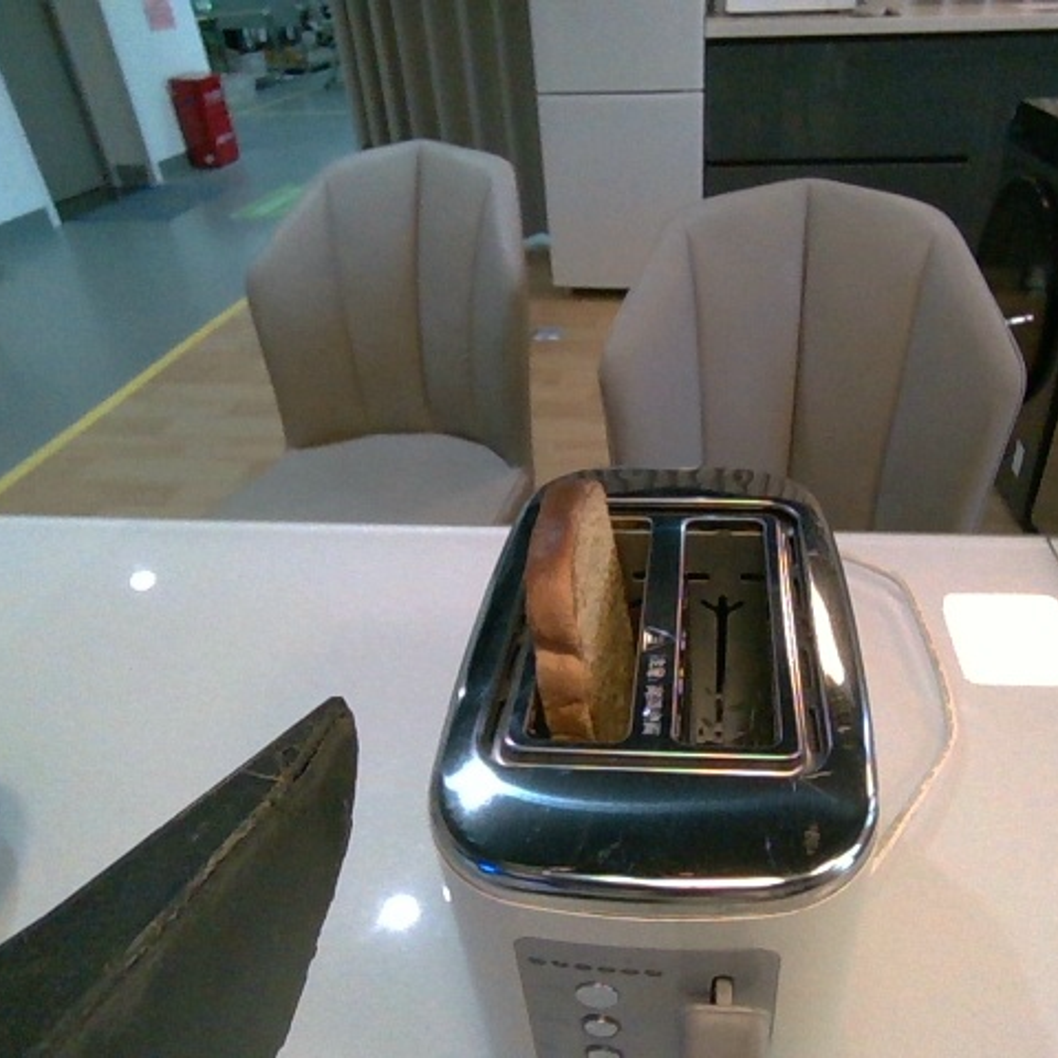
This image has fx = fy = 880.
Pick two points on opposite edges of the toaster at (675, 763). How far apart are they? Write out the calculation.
Actual span ≈ 15.1 cm
Edges: (435, 763), (873, 763)
Apparent span = 873 − 435 = 438 px
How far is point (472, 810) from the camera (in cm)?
28.8
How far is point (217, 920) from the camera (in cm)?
7.2
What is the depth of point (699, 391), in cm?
111.7
